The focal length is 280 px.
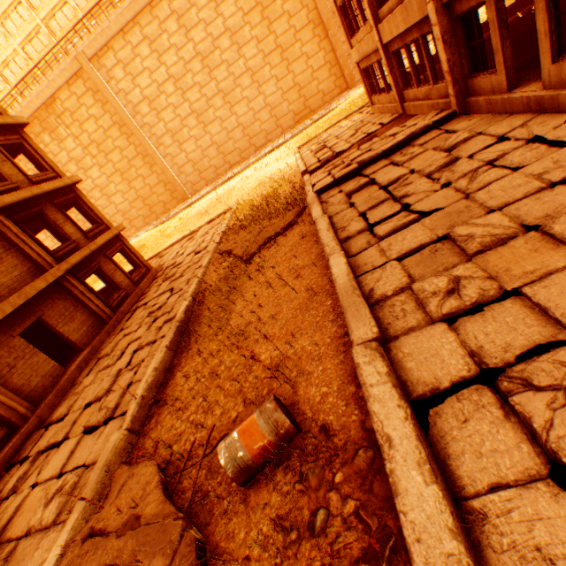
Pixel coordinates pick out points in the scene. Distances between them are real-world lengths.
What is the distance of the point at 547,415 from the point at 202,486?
3.80 m

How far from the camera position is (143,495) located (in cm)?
396

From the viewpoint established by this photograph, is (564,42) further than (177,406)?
Yes

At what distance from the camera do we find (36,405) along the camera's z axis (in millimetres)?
9297

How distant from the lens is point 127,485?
4.35 metres

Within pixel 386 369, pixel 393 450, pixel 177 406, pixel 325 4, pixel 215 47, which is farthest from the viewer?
pixel 215 47

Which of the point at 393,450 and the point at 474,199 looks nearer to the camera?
the point at 393,450

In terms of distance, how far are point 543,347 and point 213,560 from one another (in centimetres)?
368

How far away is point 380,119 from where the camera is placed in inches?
571

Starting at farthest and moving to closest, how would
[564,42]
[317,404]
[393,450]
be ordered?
1. [564,42]
2. [317,404]
3. [393,450]

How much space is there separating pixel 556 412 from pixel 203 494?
11.5 ft

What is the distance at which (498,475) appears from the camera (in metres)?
2.13

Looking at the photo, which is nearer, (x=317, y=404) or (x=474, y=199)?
(x=317, y=404)

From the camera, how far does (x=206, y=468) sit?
391 centimetres

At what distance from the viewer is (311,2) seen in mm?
29328

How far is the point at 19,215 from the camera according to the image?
456 inches

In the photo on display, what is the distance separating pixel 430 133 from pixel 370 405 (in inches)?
357

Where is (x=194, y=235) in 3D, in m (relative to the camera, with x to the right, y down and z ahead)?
(-6.47, -3.44, 20.59)

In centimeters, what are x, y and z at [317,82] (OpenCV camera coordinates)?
(405, -2323, 3281)

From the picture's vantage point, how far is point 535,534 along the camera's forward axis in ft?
5.92

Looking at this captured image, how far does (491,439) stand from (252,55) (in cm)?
3989

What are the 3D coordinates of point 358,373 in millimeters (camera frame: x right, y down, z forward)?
(874, 1047, 3270)

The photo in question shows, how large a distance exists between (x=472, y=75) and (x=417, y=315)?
824 centimetres
